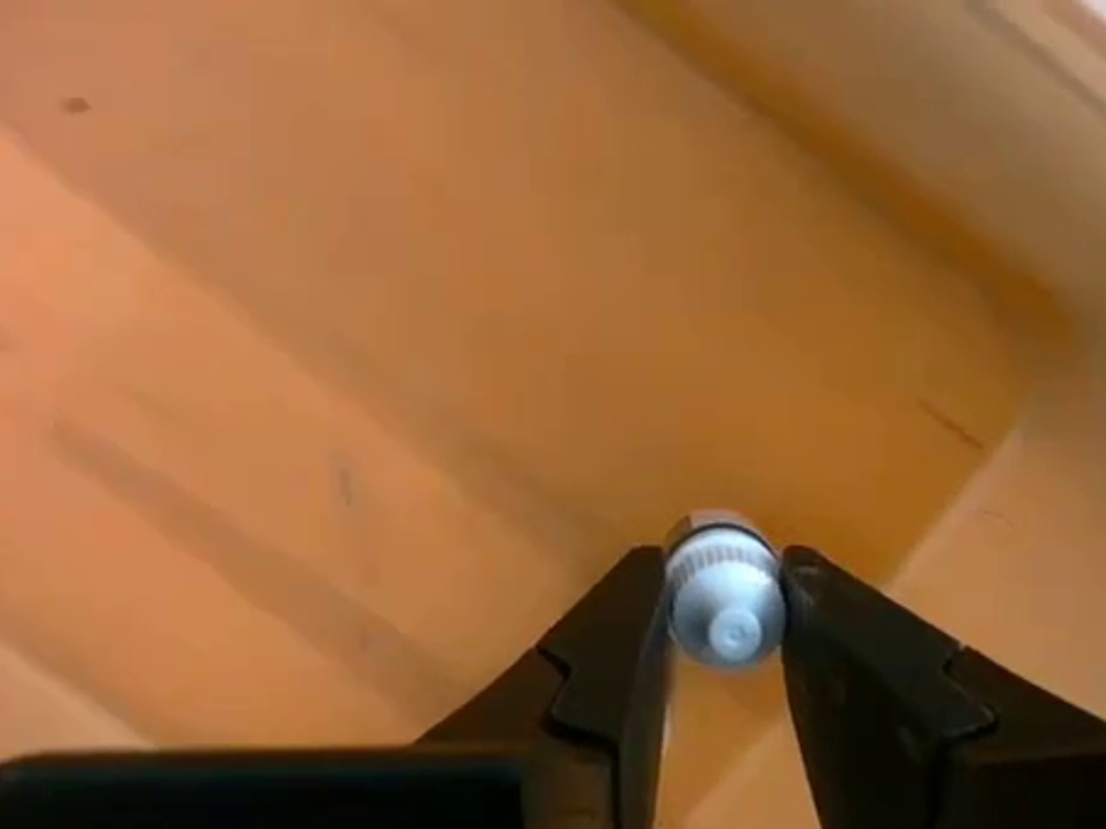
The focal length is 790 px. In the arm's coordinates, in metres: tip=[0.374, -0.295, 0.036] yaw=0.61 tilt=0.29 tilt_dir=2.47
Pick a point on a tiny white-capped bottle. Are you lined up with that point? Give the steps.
Tiny white-capped bottle: at (720, 590)
Spot straight below the gripper: (726, 576)
Gap right in the image ≈ -0.001 m
Gap up in the image ≈ 0.001 m
Image right, in the arm's axes = (cos(yaw), sin(yaw)) = (cos(0.61), sin(0.61)) = (0.820, 0.573)
Image up, in the arm's axes = (-sin(yaw), cos(yaw)) = (-0.573, 0.820)
Move = gap right * image right + gap up * image up = -0.001 * (0.820, 0.573) + 0.001 * (-0.573, 0.820) = (-0.001, 0.000) m
New position = tip + move = (0.374, -0.295) + (-0.001, 0.000) = (0.373, -0.295) m
Distance to move = sqrt((-0.001)^2 + 0.000^2) = 0.001 m
Lined up (within 0.02 m)? 0.001 < 0.02, so yes
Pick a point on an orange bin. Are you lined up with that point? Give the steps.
Orange bin: at (348, 368)
Spot straight below the gripper: (726, 576)
Gap right in the image ≈ -0.070 m
Gap up in the image ≈ 0.029 m
Image right, in the arm's axes = (cos(yaw), sin(yaw)) = (cos(0.61), sin(0.61)) = (0.820, 0.573)
Image up, in the arm's axes = (-sin(yaw), cos(yaw)) = (-0.573, 0.820)
Move = gap right * image right + gap up * image up = -0.070 * (0.820, 0.573) + 0.029 * (-0.573, 0.820) = (-0.074, -0.016) m
New position = tip + move = (0.374, -0.295) + (-0.074, -0.016) = (0.300, -0.311) m
Distance to move = sqrt((-0.074)^2 + (-0.016)^2) = 0.076 m
Lined up (within 0.02 m)? 0.076 >= 0.02, so no
